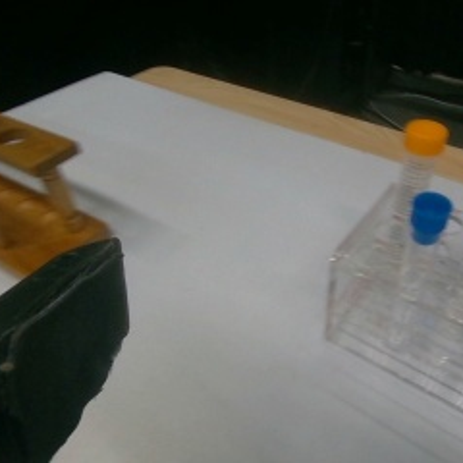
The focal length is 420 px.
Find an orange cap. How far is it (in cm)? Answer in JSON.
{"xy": [425, 132], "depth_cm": 21.2}
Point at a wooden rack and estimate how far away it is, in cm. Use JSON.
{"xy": [18, 222], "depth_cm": 32.3}
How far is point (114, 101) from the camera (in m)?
0.519
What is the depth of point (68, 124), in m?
0.474
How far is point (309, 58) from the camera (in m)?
1.460
